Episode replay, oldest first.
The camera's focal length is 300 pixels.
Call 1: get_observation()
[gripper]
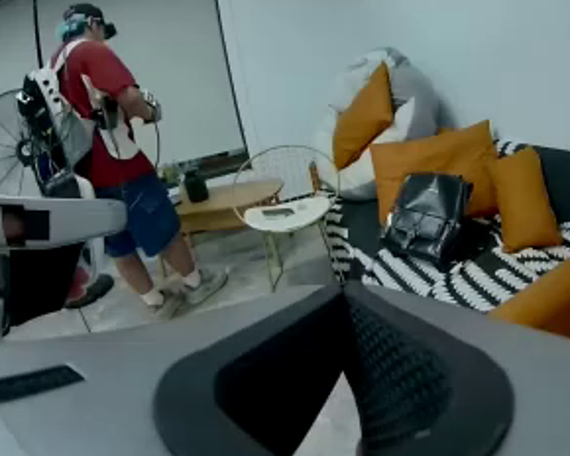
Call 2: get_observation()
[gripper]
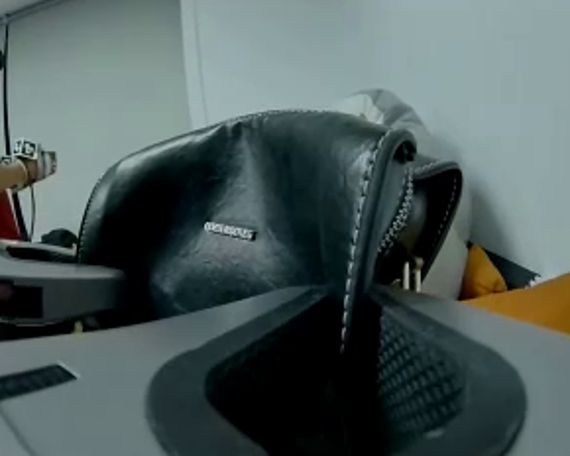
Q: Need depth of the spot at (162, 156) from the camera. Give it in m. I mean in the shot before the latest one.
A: 2.66 m.
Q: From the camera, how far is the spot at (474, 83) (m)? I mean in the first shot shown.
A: 1.01 m.
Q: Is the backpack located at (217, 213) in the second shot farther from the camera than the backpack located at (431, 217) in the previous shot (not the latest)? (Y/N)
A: N.
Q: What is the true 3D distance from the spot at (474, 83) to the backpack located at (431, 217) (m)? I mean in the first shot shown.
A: 0.69 m.
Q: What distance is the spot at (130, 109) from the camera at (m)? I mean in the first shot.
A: 1.21 m.
